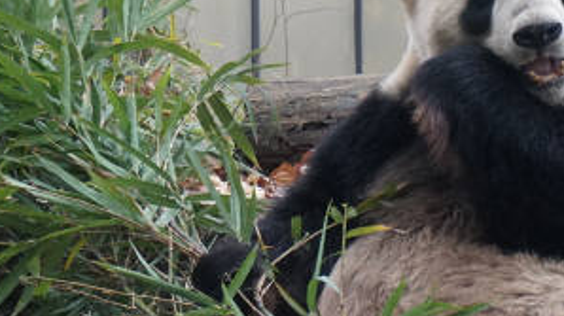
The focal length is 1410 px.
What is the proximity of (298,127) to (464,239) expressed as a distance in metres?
2.16

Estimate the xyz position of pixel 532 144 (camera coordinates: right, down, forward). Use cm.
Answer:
(52, -3, 295)

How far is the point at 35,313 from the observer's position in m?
3.69

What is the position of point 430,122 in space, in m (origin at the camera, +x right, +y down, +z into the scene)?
(0.32, -0.08, 3.03)

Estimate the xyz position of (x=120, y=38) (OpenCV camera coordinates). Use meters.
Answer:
(-0.42, -0.31, 3.68)

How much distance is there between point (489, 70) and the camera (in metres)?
3.03

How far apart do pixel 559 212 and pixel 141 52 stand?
6.01 ft

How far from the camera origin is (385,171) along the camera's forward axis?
10.6 ft

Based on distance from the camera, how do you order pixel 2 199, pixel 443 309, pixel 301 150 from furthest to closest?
pixel 301 150
pixel 2 199
pixel 443 309

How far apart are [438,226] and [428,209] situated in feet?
0.16

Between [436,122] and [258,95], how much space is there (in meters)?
2.29

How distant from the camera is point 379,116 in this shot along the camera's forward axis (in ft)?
10.8

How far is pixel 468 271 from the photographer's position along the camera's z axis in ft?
9.86

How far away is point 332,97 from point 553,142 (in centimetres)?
223

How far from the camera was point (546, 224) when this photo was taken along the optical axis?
118 inches

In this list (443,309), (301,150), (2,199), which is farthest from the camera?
(301,150)

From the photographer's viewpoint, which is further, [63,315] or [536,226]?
[63,315]

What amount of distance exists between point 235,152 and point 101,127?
1.34m

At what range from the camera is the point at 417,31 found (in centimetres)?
335

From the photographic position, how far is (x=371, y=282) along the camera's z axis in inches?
120

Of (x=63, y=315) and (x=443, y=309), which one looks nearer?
(x=443, y=309)

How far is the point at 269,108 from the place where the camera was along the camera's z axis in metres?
5.21
